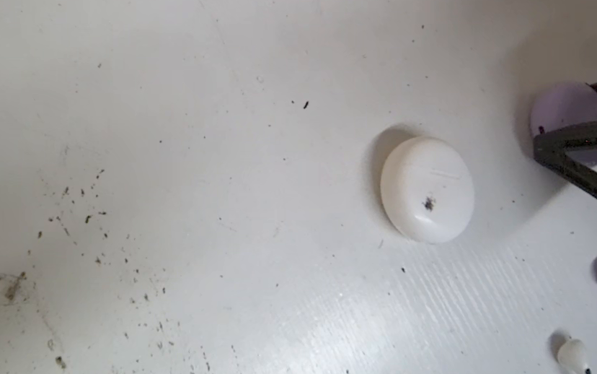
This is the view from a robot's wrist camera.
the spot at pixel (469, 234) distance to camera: 0.28 m
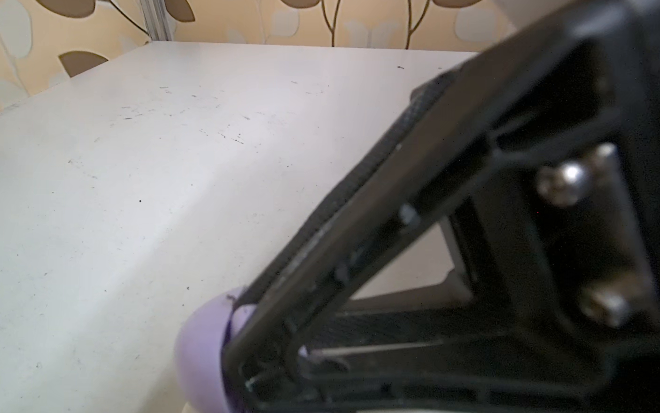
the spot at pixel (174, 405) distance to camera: 0.14 m
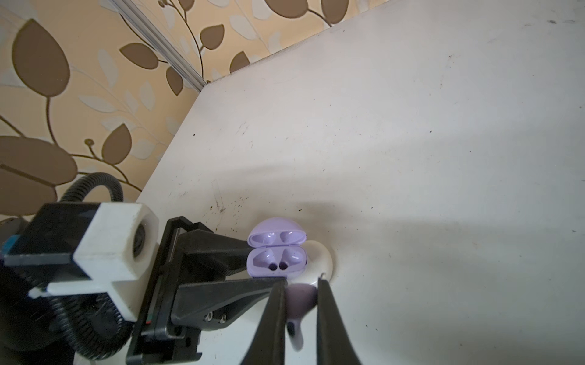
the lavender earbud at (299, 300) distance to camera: 0.10 m
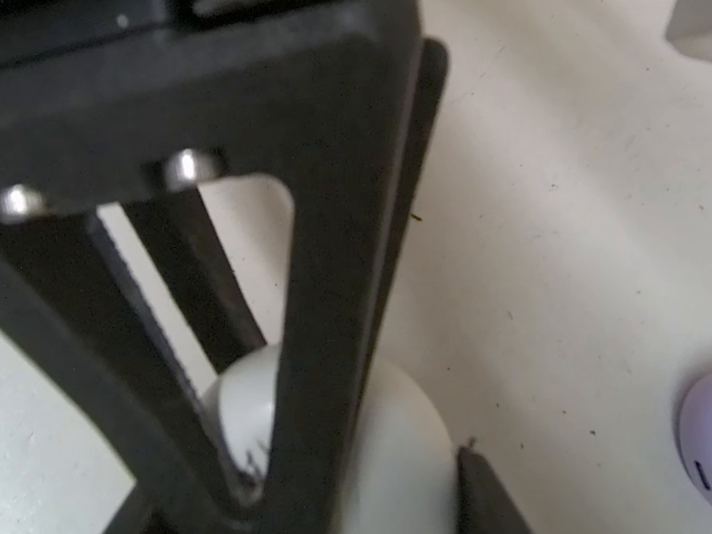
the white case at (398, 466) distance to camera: 0.09 m
